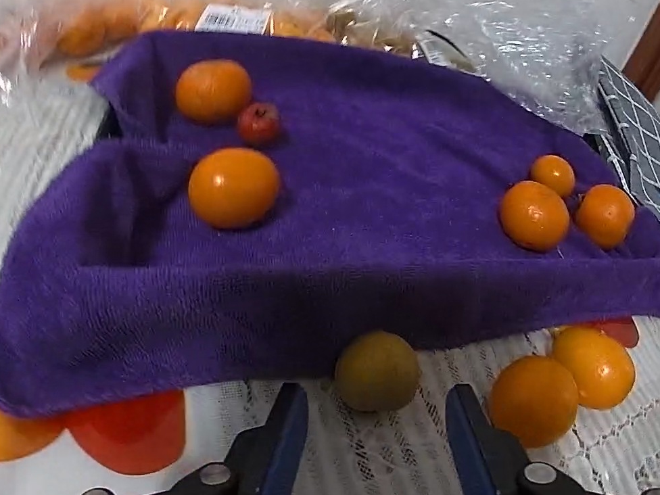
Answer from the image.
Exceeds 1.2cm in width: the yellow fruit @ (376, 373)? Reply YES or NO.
YES

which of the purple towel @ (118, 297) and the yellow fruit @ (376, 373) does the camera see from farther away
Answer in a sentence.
The yellow fruit is farther.

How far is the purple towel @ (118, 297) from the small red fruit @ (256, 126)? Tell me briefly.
About 12.4cm, straight-line.

